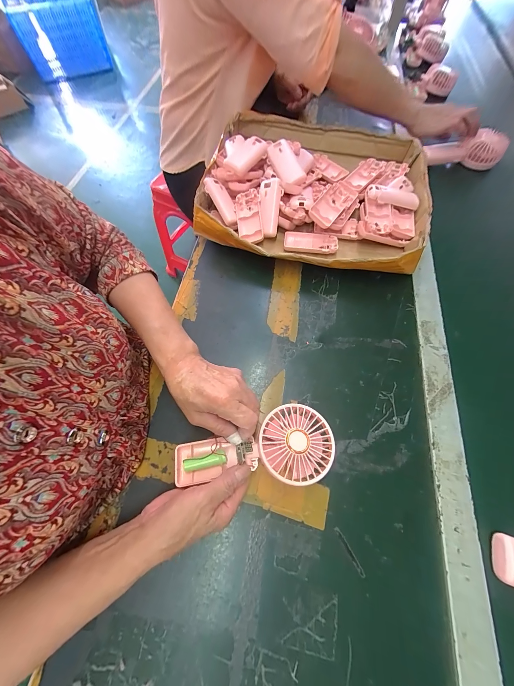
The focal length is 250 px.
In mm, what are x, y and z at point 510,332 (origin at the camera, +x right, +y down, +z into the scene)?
(889, -36, 877)

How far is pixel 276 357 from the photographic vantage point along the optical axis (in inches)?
14.82

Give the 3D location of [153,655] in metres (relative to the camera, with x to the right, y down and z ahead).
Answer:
(-0.102, 0.305, 0.244)

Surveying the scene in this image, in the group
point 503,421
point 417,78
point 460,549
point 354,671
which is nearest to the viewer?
point 354,671

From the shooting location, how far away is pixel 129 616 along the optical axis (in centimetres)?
25.5

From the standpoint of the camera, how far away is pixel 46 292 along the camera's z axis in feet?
0.64

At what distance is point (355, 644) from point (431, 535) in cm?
13.4

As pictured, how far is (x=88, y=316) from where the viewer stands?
0.23 metres

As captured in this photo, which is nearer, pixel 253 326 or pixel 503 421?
pixel 253 326

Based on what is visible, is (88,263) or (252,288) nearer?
(88,263)

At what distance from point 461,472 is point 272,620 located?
0.27m

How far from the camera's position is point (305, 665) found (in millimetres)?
243

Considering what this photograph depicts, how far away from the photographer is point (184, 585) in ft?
0.88

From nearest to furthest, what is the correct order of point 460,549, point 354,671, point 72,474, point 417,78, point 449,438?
point 72,474, point 354,671, point 460,549, point 449,438, point 417,78

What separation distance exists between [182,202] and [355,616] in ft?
3.42

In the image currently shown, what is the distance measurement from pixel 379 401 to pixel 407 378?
5.8 centimetres

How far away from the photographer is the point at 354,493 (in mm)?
305

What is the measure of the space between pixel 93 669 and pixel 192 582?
0.353ft

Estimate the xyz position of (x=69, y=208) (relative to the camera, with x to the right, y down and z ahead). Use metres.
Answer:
(-0.193, -0.138, 0.257)

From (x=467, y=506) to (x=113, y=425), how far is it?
0.41 metres

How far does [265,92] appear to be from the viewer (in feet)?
2.33

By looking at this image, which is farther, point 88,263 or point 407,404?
point 407,404

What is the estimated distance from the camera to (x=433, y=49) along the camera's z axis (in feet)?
2.75
